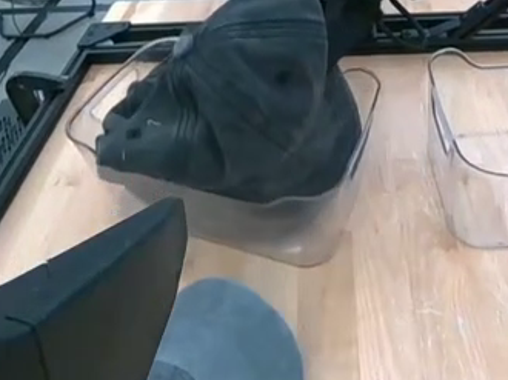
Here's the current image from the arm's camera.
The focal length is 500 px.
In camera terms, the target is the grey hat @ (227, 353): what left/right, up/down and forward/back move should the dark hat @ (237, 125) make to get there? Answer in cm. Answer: Left 0.4 cm, down 15.4 cm, back 2.6 cm.
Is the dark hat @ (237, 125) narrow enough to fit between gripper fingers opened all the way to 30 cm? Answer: Yep.
